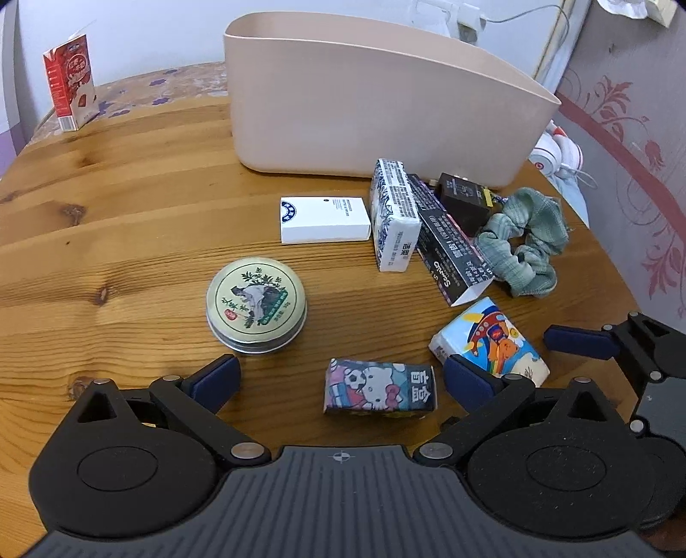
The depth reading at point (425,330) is 7.4 inches.
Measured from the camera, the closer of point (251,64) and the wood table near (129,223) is point (251,64).
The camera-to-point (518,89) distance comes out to 7.2 inches.
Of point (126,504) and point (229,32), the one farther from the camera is point (229,32).
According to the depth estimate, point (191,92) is 14.0 inches from the camera.
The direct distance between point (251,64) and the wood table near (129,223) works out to 5.8 inches.
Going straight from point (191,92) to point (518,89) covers 15.9 inches.
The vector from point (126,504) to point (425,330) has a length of 6.9 inches.
